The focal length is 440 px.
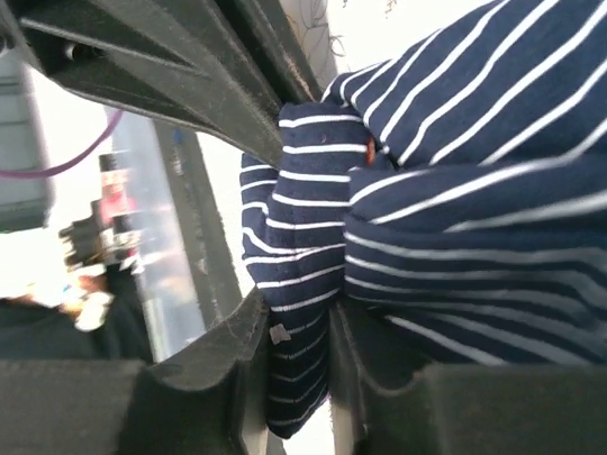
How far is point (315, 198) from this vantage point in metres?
0.105

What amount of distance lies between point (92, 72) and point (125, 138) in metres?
0.478

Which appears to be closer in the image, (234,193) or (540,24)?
(540,24)

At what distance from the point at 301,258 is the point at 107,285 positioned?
107.0 centimetres

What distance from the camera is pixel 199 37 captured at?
0.100m

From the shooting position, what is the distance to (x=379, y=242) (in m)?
0.093

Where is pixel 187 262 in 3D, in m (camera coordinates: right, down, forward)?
(-0.099, 0.030, 0.377)

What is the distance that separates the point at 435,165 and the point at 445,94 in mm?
14

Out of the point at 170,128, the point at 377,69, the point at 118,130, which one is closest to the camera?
the point at 377,69

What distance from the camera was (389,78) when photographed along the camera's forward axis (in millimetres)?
97

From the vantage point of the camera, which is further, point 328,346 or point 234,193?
point 234,193

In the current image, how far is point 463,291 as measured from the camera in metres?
0.090

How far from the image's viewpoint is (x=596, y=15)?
0.217 feet

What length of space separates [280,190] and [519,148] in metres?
0.054

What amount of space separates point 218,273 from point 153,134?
0.176 m

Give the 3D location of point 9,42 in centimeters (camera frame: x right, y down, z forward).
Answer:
(-8.4, -5.3, 12.5)

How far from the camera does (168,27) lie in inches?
4.00

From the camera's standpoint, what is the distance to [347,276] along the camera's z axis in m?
0.106

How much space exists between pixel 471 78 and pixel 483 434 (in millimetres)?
66

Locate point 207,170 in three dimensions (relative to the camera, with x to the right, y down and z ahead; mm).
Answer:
(-58, -35, 269)

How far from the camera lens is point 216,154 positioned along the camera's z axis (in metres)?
0.250

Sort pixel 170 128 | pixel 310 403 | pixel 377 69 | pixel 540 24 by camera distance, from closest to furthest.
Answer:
pixel 540 24, pixel 377 69, pixel 310 403, pixel 170 128
